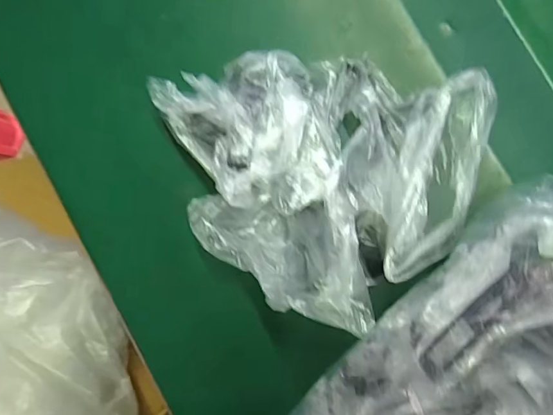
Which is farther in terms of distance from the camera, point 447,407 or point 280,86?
point 280,86

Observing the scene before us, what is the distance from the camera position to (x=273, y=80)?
0.786 feet

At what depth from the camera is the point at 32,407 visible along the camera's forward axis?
46.2 cm

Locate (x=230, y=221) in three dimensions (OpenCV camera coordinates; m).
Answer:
(-0.026, 0.008, 0.255)

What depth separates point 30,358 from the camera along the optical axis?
1.604 ft

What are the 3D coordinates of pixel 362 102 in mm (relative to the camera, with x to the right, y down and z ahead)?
(49, -60, 245)

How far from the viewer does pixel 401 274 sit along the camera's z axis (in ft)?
0.694

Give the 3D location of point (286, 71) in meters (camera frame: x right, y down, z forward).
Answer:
(0.006, -0.078, 0.247)

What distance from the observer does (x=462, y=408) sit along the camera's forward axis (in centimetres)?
15.7

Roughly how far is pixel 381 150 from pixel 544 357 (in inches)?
4.94

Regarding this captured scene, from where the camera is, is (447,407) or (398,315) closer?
(447,407)

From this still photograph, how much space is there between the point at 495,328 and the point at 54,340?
1.660 feet

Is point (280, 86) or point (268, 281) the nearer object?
point (268, 281)

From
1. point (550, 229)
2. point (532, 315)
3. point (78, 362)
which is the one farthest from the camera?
point (78, 362)

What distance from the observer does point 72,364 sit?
1.701 ft

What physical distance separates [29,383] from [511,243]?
1.617 ft

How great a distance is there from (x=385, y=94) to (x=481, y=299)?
139mm

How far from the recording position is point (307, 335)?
0.255 metres

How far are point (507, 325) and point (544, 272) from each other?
0.024 meters

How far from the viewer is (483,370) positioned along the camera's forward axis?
0.516 feet

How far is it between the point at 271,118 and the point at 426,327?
5.26 inches

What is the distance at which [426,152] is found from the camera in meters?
0.215

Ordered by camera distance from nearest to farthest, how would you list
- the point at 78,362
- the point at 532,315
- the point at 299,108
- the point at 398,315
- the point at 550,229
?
the point at 532,315
the point at 550,229
the point at 398,315
the point at 299,108
the point at 78,362
